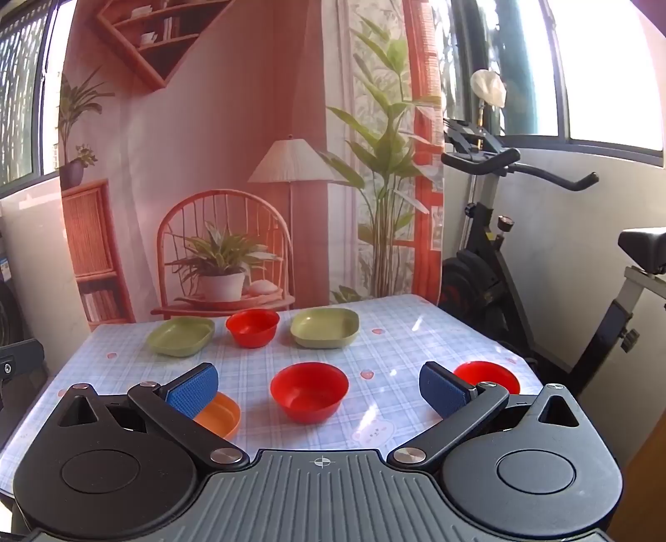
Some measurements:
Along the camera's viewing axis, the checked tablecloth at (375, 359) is 585 millimetres out.
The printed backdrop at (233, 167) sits 786 millimetres from the camera.
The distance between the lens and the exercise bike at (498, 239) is 851 millimetres.
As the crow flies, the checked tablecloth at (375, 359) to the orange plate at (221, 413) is 304 millimetres.
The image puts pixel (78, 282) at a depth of 798 millimetres.
